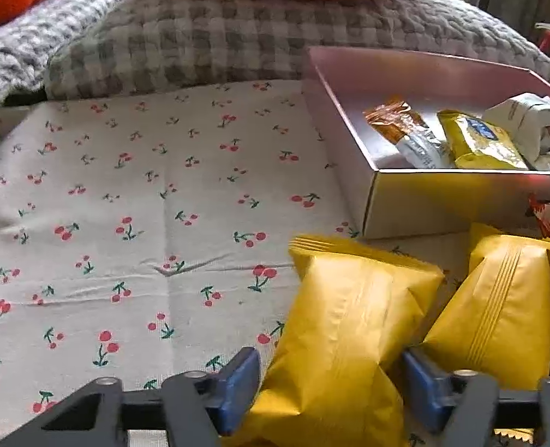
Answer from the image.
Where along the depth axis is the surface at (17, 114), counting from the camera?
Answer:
12.3in
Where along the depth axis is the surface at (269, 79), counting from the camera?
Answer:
14.8in
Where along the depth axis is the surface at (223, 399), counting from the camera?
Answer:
3.6in
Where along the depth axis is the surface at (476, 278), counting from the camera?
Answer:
6.3in
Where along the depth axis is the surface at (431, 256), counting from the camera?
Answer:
8.5in
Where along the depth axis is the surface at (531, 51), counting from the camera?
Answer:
16.1in
